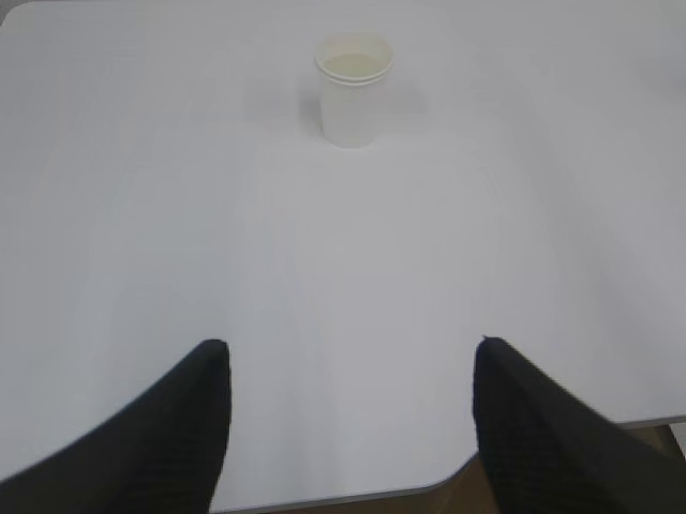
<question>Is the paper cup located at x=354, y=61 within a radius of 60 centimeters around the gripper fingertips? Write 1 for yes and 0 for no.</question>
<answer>1</answer>
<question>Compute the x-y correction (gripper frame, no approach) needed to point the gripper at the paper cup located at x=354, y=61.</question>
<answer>0.5 centimeters to the right, then 5.1 centimeters up</answer>
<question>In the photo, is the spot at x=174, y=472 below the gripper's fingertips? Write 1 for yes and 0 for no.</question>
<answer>1</answer>
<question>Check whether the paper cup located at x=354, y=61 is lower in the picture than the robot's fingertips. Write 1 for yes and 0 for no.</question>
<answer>0</answer>
